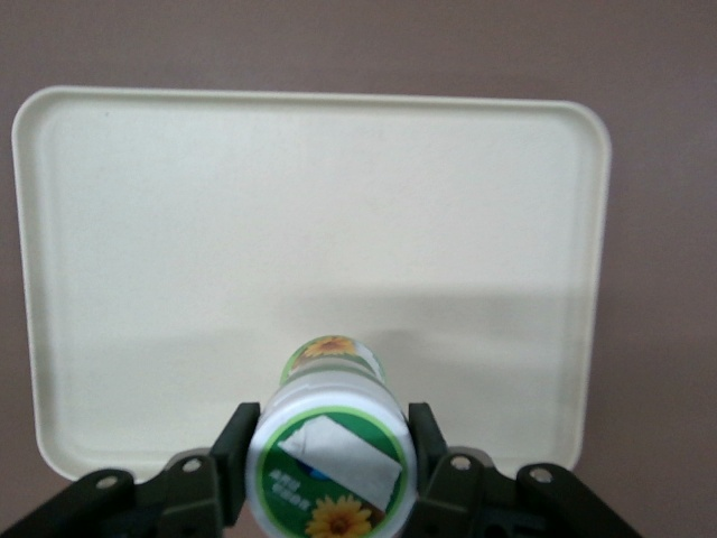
> Locate the tray and estimate the distance from the camera (centimetres). Answer "not visible" if you can't see it.
(315, 214), 29.2cm
> What distance is pixel (365, 100) from the camera at in centimetres?
28.1
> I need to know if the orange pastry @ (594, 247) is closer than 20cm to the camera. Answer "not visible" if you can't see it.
not visible
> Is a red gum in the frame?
No
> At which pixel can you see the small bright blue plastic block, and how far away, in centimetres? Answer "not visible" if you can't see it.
not visible
